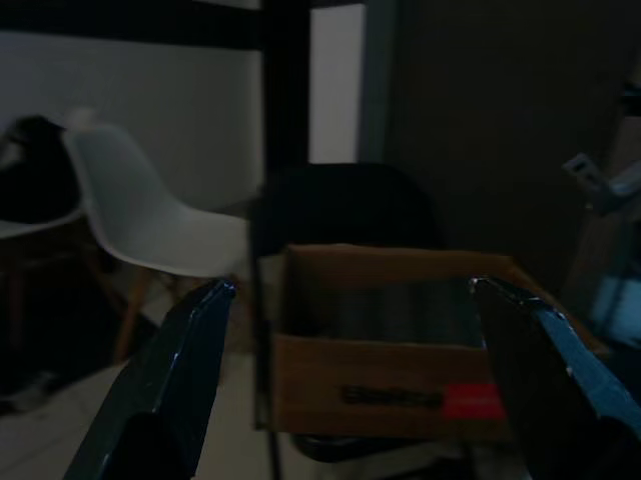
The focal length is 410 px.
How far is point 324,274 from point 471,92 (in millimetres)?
507

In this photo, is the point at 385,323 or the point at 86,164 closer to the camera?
the point at 385,323

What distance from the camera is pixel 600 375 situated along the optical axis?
7.0 cm

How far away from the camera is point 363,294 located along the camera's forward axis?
0.716 metres

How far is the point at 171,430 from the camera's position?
7.0cm

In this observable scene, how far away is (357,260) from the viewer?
853 mm

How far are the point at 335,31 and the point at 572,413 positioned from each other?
99.7 cm

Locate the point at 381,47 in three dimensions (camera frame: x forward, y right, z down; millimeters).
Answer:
(933, 124, -432)

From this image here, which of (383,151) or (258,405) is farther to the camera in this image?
(383,151)

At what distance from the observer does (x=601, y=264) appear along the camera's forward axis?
82.7cm

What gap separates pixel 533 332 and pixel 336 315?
2.094ft

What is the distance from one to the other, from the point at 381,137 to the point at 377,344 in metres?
0.637

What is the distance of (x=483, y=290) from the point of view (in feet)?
0.352

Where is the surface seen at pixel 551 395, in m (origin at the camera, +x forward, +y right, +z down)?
(0.074, 0.041, 0.029)

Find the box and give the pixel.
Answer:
(391, 386)

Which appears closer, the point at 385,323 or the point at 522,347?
the point at 522,347

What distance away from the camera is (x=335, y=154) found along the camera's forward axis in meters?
1.029

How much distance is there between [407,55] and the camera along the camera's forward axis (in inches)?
38.07
